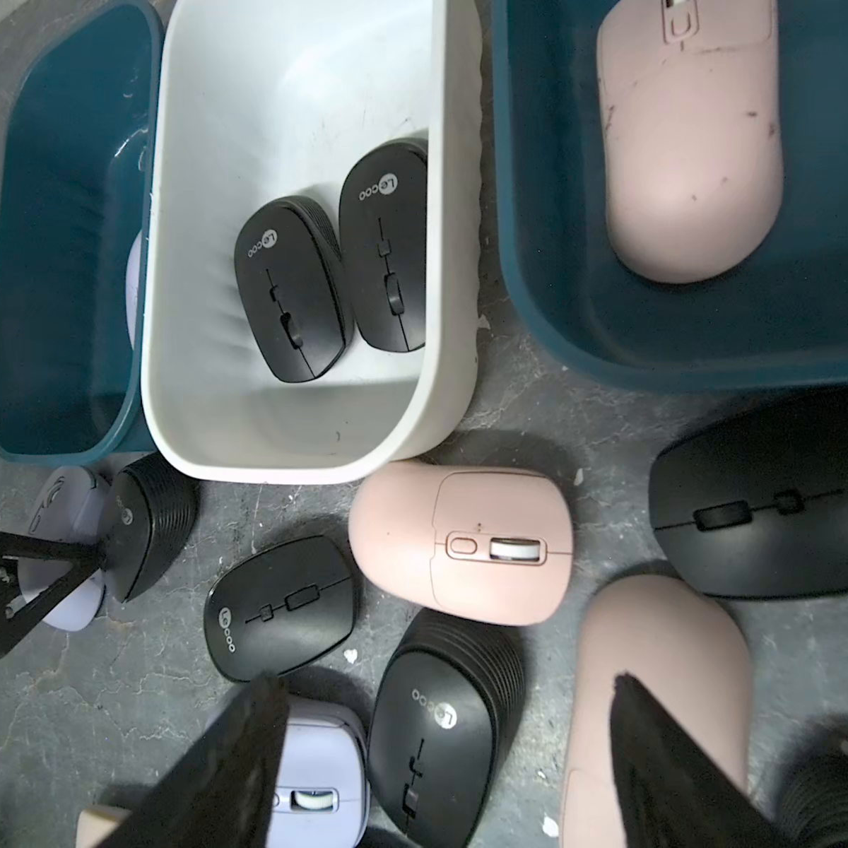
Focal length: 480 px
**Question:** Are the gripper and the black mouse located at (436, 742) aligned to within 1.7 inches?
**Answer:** No

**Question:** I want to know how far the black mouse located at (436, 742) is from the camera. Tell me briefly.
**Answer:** The black mouse located at (436, 742) appears at a camera distance of 7.4 inches.

